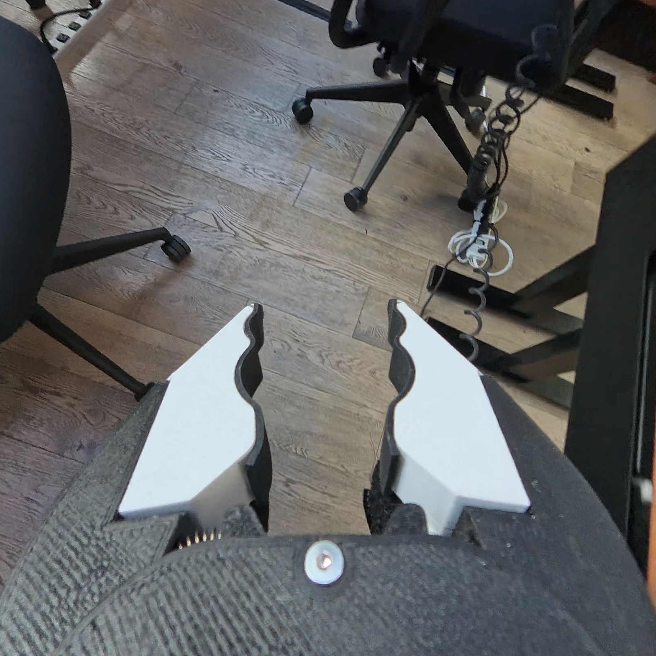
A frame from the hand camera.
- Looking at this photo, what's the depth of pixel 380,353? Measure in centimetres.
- 90.3 centimetres
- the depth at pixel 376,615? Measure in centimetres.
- 4.4 centimetres
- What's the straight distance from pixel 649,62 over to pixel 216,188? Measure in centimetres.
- 94.4 centimetres
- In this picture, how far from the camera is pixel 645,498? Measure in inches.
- 7.5 inches
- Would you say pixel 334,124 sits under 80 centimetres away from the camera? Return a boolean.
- false
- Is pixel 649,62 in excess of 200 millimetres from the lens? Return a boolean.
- true
